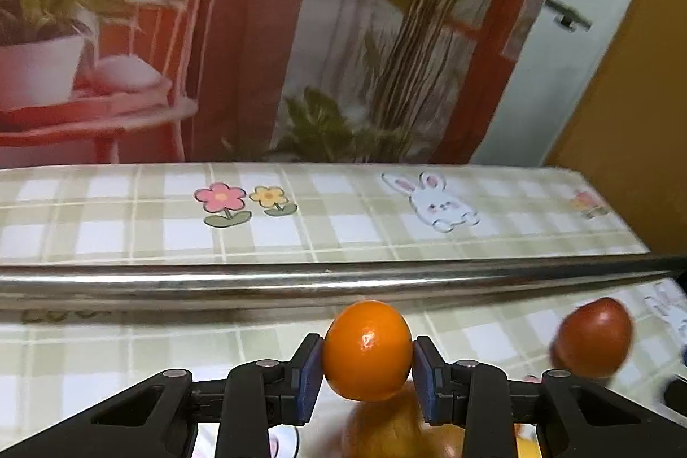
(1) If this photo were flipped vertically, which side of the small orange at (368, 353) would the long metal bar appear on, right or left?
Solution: Left
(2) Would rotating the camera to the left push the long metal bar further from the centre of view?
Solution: No
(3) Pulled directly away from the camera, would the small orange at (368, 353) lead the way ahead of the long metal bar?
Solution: No
